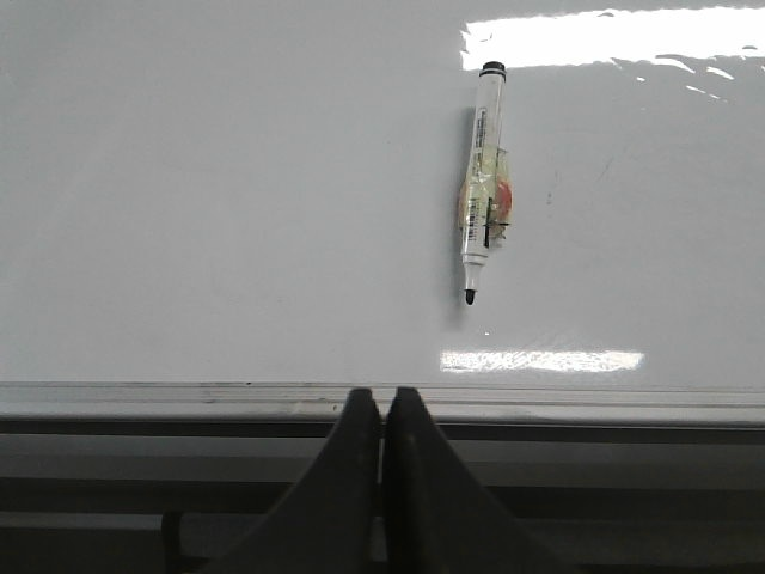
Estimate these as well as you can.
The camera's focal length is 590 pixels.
claw tip to the marker at column 484, row 179 distance	22.9cm
